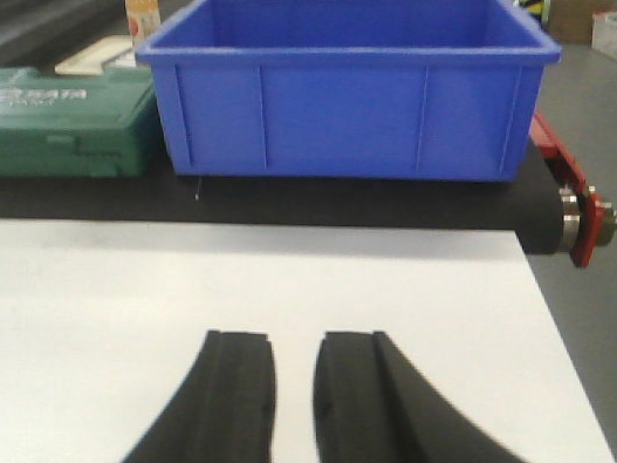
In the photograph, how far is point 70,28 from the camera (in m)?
1.293

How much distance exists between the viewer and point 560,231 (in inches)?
28.27

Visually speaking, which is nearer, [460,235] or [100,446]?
[100,446]

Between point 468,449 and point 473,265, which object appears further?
point 473,265

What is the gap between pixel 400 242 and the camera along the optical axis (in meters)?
0.700

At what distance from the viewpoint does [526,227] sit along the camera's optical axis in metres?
0.716

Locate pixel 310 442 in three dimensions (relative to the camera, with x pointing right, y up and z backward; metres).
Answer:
(0.002, -0.167, -0.467)

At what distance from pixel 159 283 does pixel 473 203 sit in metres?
0.389

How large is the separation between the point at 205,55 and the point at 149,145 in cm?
17.9

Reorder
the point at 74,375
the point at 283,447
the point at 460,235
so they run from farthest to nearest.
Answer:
the point at 460,235 > the point at 74,375 > the point at 283,447

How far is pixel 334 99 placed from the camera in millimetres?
686

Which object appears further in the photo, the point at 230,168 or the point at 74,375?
the point at 230,168

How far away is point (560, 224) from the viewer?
0.717 m

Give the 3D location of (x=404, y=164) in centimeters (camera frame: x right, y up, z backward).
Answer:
(12.0, 8.4, -72.9)

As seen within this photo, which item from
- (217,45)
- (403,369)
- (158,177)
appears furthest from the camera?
(217,45)

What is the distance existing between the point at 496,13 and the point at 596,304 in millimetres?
1144

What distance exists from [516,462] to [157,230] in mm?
689

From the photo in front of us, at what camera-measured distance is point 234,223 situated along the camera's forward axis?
74.1 cm

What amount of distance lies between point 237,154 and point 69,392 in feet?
1.154

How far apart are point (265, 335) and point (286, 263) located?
21.66 inches

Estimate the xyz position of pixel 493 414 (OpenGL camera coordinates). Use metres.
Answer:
(0.152, -0.150, -0.487)

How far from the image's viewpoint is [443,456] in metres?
0.077

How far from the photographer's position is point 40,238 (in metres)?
0.721
